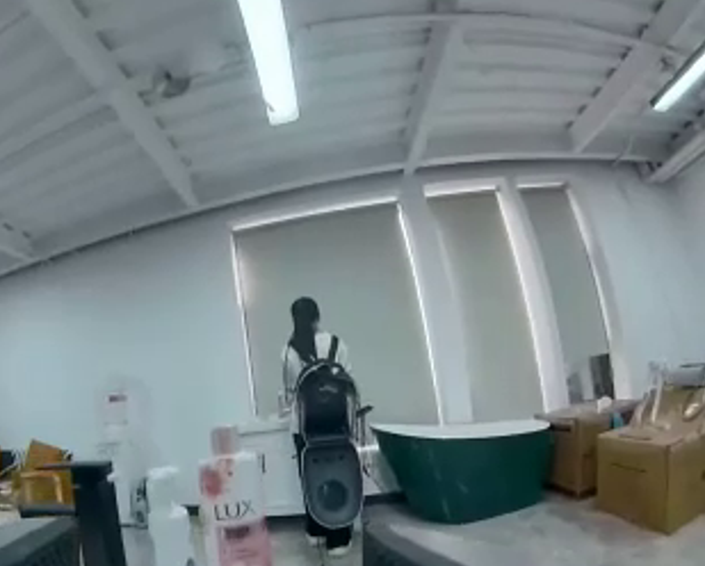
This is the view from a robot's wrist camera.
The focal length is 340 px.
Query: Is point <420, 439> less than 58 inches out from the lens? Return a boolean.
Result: false
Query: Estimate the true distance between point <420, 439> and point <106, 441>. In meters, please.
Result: 2.845 meters
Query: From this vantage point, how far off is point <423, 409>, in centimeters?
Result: 329.2 centimeters
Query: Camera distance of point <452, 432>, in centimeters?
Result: 260.6 centimeters
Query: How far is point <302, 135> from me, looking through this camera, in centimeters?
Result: 307.4 centimeters
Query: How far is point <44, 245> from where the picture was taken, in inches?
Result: 113.2 inches
